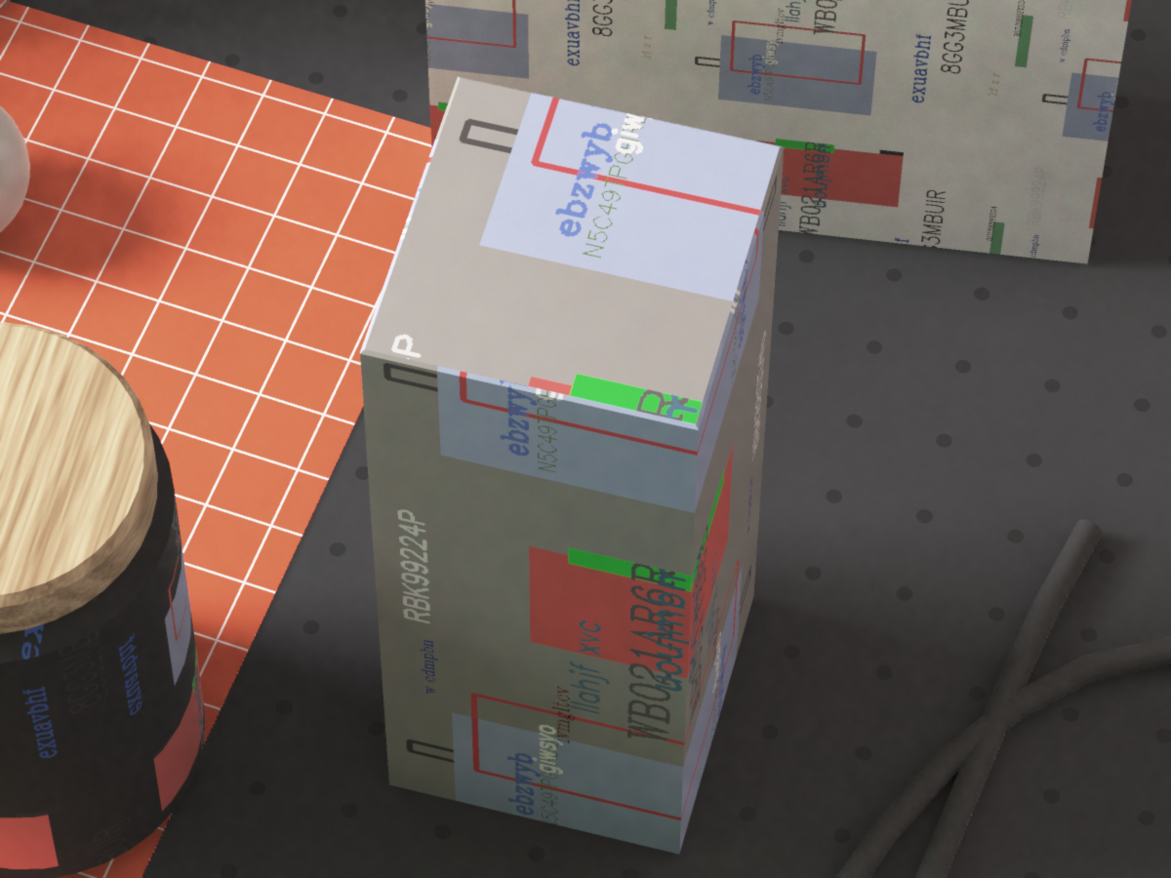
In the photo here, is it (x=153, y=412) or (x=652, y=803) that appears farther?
(x=153, y=412)

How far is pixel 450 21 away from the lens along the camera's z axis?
3.775ft

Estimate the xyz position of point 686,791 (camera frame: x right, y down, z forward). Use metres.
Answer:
(0.024, 0.084, 1.092)

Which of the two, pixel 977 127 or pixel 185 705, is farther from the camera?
pixel 977 127

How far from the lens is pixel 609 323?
96.2 centimetres

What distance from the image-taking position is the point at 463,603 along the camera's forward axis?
3.395 ft

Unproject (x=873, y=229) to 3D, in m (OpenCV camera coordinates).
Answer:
(0.075, -0.055, 1.202)

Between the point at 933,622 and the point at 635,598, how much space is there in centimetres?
15.2

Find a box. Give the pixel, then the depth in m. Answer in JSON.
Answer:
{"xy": [569, 457], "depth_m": 0.971}

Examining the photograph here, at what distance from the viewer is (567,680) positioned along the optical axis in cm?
105.2

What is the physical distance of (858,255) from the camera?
1205 mm

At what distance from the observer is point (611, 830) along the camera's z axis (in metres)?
1.11

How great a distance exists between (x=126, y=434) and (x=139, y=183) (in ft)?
0.68

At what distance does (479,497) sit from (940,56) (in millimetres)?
209

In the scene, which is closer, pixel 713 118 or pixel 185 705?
pixel 185 705

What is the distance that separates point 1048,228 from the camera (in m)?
1.19

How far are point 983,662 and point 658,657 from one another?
135 millimetres

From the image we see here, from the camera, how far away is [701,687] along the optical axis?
107.1 centimetres
